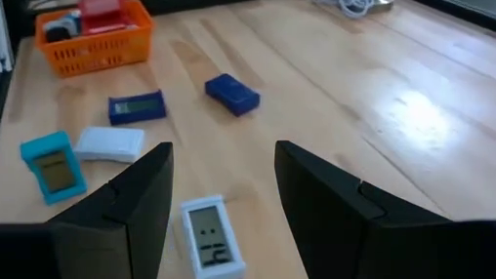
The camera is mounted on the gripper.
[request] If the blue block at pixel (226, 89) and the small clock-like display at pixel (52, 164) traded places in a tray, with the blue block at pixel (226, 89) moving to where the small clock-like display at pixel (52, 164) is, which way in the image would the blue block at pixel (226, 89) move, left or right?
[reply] Left.
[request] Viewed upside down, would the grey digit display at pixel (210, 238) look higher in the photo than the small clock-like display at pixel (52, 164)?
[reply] Yes.
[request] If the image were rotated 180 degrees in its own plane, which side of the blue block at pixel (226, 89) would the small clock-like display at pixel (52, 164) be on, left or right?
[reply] Right.
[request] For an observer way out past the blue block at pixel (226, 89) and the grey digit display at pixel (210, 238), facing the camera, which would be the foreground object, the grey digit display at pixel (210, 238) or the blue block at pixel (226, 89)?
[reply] The blue block.
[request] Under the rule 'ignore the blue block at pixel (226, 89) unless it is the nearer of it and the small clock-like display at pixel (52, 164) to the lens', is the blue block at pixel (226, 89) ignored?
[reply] Yes.
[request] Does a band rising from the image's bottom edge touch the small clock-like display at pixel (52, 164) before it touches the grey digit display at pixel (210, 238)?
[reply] No.
